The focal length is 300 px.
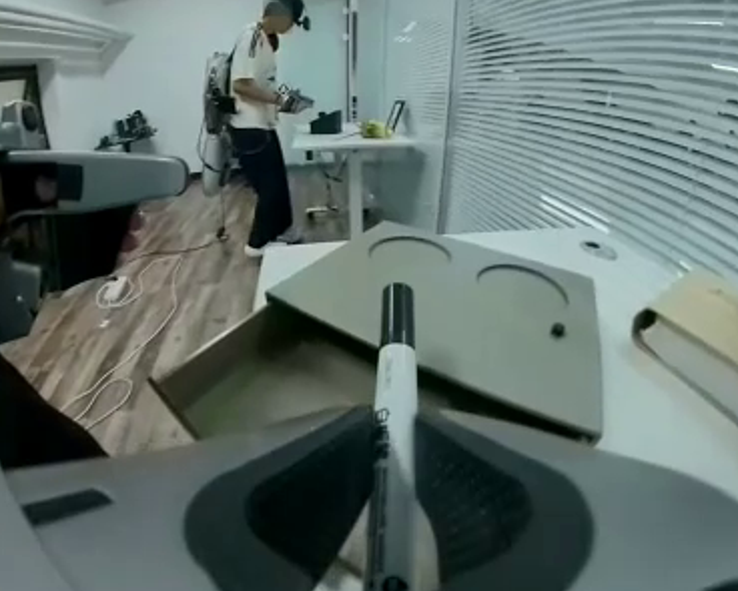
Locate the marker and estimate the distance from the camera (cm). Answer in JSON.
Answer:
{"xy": [392, 353], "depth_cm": 12.7}

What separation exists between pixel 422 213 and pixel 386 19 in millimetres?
1429

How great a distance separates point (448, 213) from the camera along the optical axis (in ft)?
4.039

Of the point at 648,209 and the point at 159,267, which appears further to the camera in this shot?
the point at 159,267

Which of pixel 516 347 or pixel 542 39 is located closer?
pixel 516 347

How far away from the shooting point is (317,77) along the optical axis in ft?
10.921

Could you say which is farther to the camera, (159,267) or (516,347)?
(159,267)

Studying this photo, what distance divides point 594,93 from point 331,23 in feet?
13.318

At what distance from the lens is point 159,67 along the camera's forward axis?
2687mm

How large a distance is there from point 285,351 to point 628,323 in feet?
1.158

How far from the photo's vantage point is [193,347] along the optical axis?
1306mm

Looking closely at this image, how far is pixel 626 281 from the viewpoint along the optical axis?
335 mm

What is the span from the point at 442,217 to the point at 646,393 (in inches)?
46.45

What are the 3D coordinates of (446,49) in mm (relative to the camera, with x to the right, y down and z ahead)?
(289, -974, 939)

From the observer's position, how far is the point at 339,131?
166.2 cm

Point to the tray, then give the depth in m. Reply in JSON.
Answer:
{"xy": [241, 371], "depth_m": 0.225}

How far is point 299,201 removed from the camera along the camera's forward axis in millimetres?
2937

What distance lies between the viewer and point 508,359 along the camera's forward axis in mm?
174

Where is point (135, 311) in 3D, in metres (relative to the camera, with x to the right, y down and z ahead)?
(-1.308, 0.113, 1.494)

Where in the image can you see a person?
(263,107)
